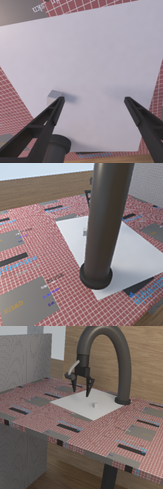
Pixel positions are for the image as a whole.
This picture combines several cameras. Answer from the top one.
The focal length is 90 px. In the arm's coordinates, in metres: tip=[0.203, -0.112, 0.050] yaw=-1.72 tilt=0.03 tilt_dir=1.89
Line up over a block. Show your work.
Block: pixel (53, 96)
Spot straight below the gripper: (93, 81)
Error right in the picture ~ -0.077 m
Error up in the picture ~ -0.024 m
Picture right, in the arm's axes = (cos(yaw), sin(yaw)) = (cos(-1.72), sin(-1.72)) = (-0.149, -0.989)
Picture up, in the arm's axes = (-sin(yaw), cos(yaw)) = (0.989, -0.149)
Move = error right * picture right + error up * picture up = -0.077 * (-0.149, -0.989) + (-0.024) * (0.989, -0.149) = (-0.012, 0.080) m
Goal = tip + move = (0.203, -0.112) + (-0.012, 0.080) = (0.191, -0.032) m
Distance to move = sqrt((-0.012)**2 + 0.080**2) = 0.081 m
Lined up to begin with (within 0.02 m)? 0.081 >= 0.02, so no
